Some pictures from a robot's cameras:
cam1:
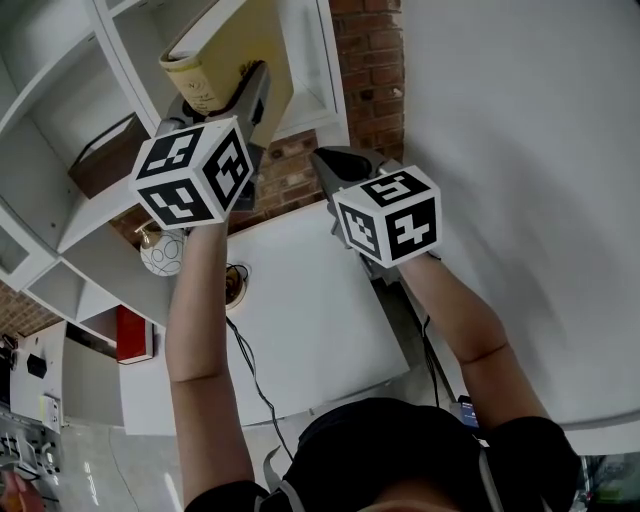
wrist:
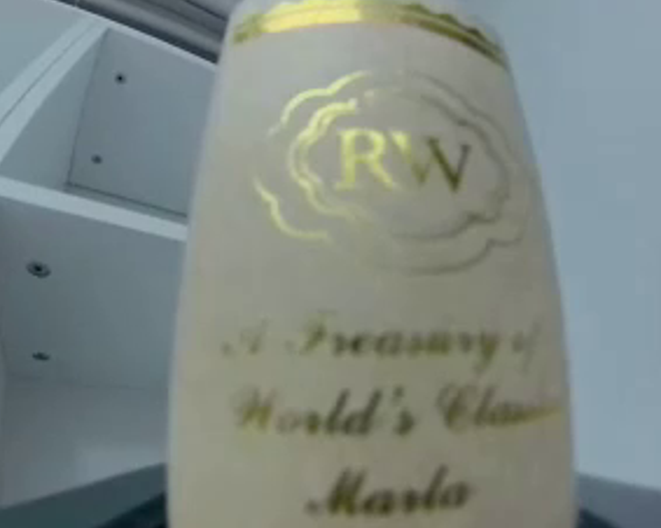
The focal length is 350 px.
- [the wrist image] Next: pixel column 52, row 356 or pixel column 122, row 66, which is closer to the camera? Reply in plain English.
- Going with pixel column 52, row 356.
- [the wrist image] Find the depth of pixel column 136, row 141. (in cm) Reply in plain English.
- Somewhere near 44.9 centimeters.
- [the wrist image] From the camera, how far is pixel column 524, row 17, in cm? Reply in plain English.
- About 60.0 centimeters.
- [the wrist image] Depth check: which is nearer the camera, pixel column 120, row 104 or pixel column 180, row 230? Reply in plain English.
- Looks like pixel column 180, row 230.
